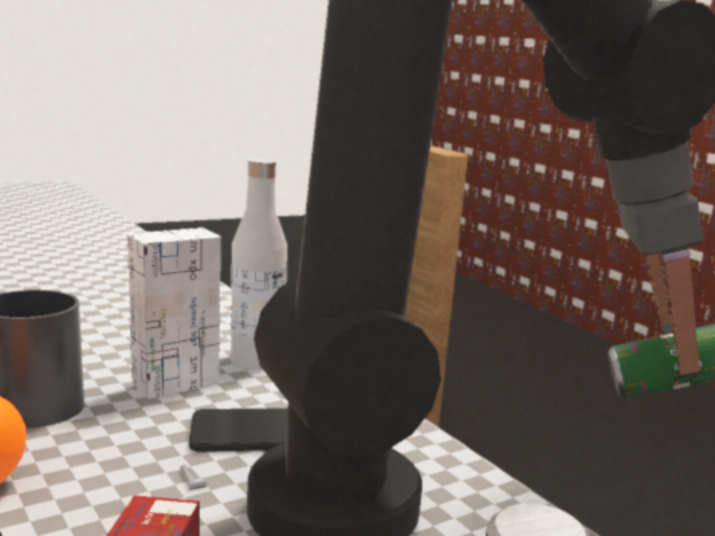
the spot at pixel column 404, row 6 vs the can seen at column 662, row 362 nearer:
the spot at pixel column 404, row 6
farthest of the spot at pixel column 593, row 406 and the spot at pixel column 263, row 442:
the spot at pixel column 593, row 406
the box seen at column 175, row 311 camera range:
790 millimetres
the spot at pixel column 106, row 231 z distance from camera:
1463 millimetres
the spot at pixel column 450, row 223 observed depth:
2166 millimetres
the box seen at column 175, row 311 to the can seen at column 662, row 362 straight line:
478 millimetres
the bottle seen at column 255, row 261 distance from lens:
851 millimetres
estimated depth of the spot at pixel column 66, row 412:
742 millimetres
